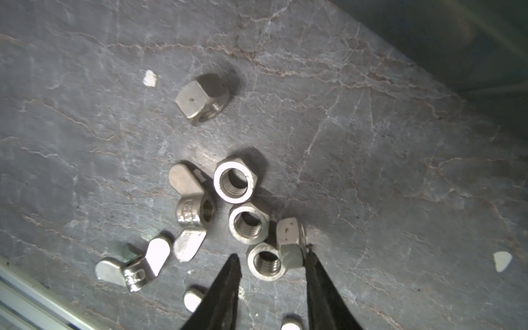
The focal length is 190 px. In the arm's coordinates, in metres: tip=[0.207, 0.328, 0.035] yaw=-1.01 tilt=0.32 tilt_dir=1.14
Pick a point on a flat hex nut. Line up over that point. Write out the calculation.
Flat hex nut: pixel (265, 268)
Where the gripper would land: (273, 243)
Gap right in the picture: about -0.005 m
Gap up in the picture: about -0.018 m
Picture right, in the arm's axes = (cos(yaw), sin(yaw)) = (cos(-1.01), sin(-1.01)) = (0.532, -0.847)
Picture up, in the arm's axes = (-sin(yaw), cos(yaw)) = (0.847, 0.532)
Move = gap right * picture right + gap up * picture up = -0.005 * (0.532, -0.847) + (-0.018) * (0.847, 0.532) = (-0.018, -0.005) m
Goal = tip + move = (0.207, 0.328) + (-0.018, -0.005) = (0.189, 0.323) m
Distance to move = sqrt((-0.018)^2 + (-0.005)^2) = 0.019 m
Lined up before moving (within 0.02 m)? 0.019 < 0.02, so yes
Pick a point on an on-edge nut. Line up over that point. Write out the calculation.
On-edge nut: pixel (288, 237)
Where the gripper would land: (273, 243)
Gap right in the picture: about 0.009 m
Gap up in the picture: about 0.012 m
Picture right, in the arm's axes = (cos(yaw), sin(yaw)) = (cos(-1.01), sin(-1.01)) = (0.532, -0.847)
Picture up, in the arm's axes = (-sin(yaw), cos(yaw)) = (0.847, 0.532)
Move = gap right * picture right + gap up * picture up = 0.009 * (0.532, -0.847) + 0.012 * (0.847, 0.532) = (0.015, -0.001) m
Goal = tip + move = (0.207, 0.328) + (0.015, -0.001) = (0.222, 0.327) m
Distance to move = sqrt(0.015^2 + (-0.001)^2) = 0.015 m
Lined up before moving (within 0.02 m)? 0.015 < 0.02, so yes
